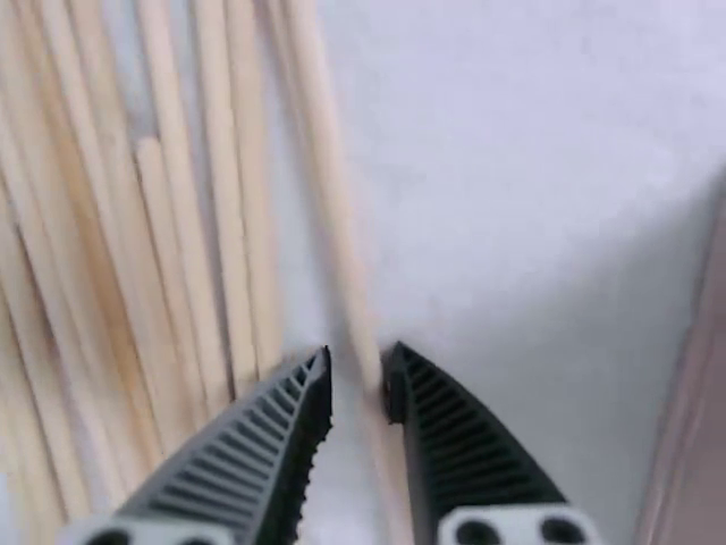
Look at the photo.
What's the z-distance of the table near (522, 170) from the camera?
11.3 cm
What's the depth to the spot at (403, 236)?
12.0 cm
Tell me the distance from the camera to the loose wooden chopsticks near (171, 251).
14.1 cm
Estimate the distance that separates the spot at (157, 80) and the table near (522, 170).
8.7 cm
Depth of the spot at (59, 407) from the viewer?
15.8 cm
Give the depth of the spot at (503, 147) relative to the camera.
11.1 cm
